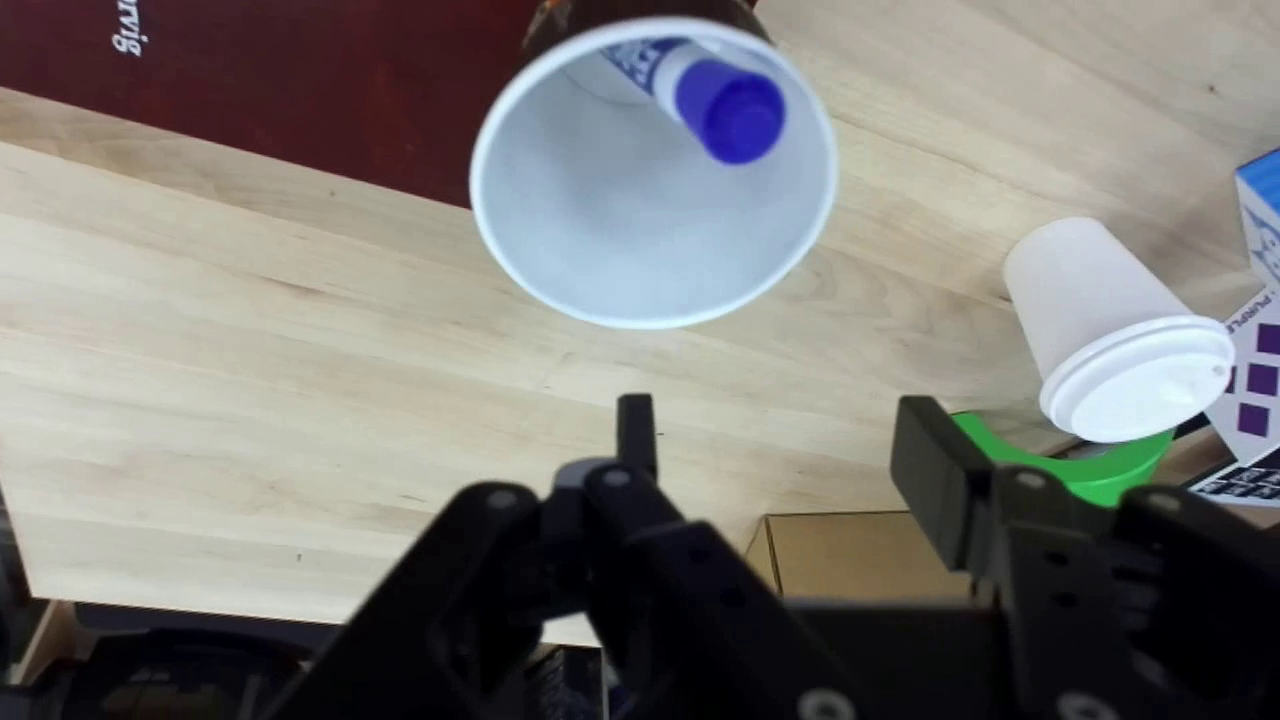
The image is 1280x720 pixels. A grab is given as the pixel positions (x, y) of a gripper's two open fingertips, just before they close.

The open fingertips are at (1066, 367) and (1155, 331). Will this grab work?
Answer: No

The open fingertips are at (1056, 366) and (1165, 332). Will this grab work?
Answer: No

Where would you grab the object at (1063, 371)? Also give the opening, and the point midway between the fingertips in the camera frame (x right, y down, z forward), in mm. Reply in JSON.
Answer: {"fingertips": [[1022, 389], [1213, 299]], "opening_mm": 90, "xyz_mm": [230, -7, 361]}

